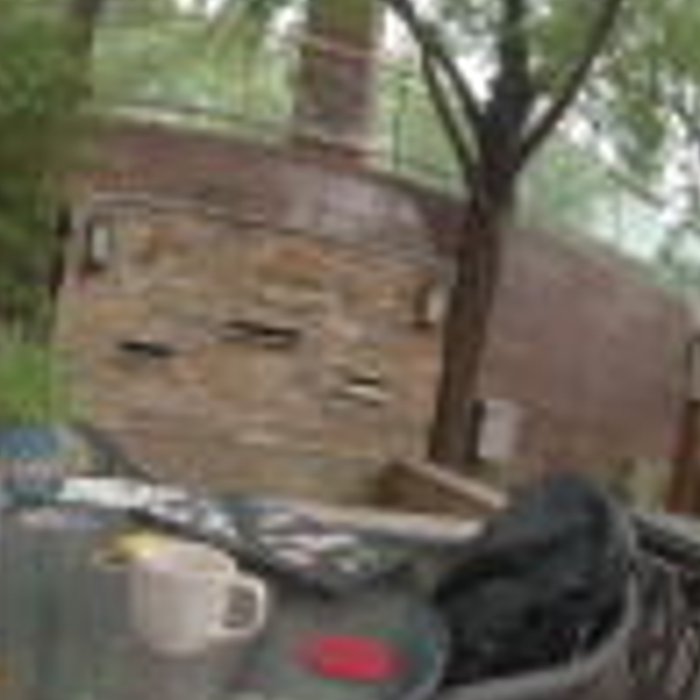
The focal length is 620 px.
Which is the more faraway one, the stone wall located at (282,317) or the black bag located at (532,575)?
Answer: The stone wall
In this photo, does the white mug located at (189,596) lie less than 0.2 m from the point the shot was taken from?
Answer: No
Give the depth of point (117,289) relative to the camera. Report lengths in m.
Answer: 3.446 m
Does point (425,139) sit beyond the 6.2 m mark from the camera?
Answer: No
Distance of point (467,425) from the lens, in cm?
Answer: 428.6 cm
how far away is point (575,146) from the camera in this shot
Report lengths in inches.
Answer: 181.7 in
